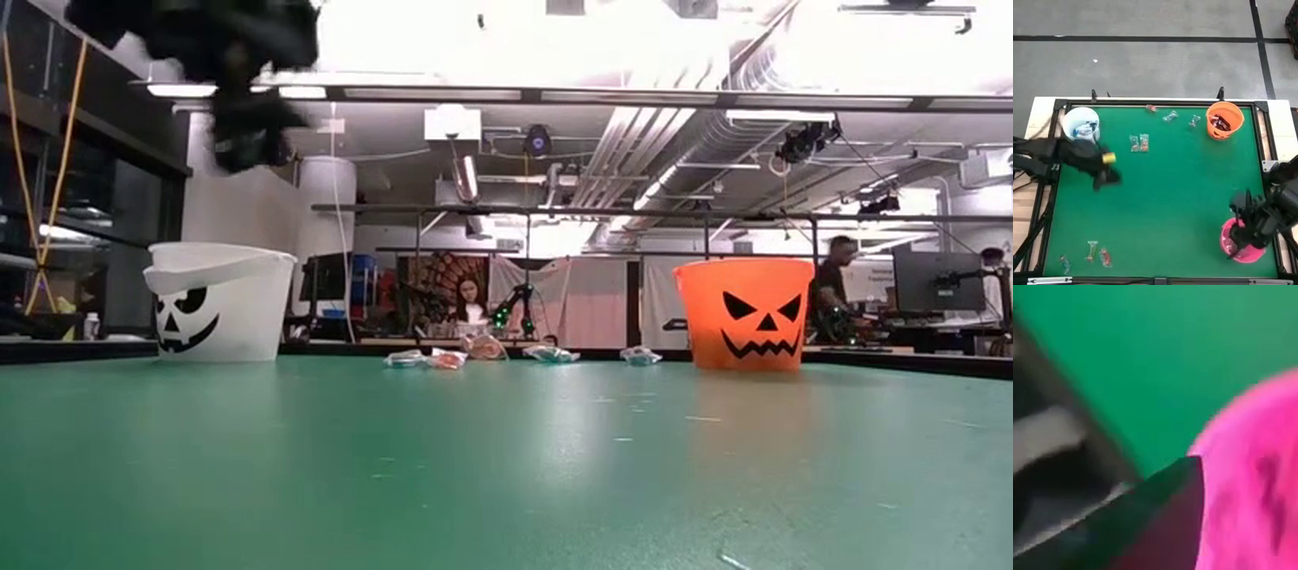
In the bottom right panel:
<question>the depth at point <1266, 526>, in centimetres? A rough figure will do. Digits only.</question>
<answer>24</answer>
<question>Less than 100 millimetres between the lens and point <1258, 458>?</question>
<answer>nope</answer>
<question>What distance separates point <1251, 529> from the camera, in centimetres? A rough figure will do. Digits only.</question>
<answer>23</answer>
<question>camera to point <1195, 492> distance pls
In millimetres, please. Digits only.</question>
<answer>97</answer>
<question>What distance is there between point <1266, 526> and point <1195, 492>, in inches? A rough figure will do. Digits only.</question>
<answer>6</answer>
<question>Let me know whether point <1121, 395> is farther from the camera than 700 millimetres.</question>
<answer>nope</answer>
